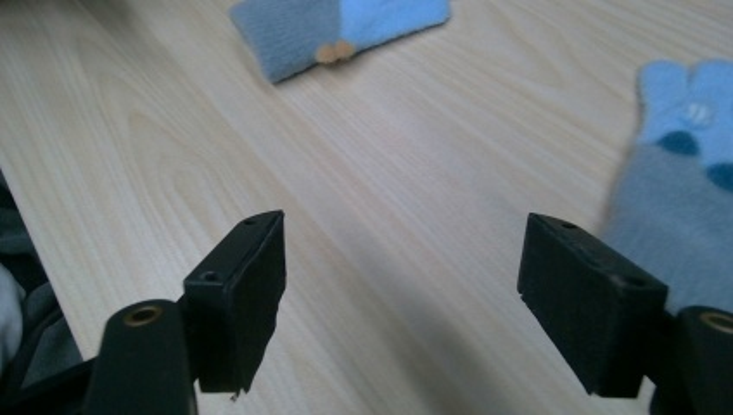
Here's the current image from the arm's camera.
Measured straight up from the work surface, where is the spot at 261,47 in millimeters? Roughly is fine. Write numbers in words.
seventeen millimetres
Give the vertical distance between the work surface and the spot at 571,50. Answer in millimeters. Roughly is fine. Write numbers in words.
zero millimetres
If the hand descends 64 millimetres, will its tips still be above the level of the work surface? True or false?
false
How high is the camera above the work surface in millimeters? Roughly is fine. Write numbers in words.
one hundred forty-eight millimetres
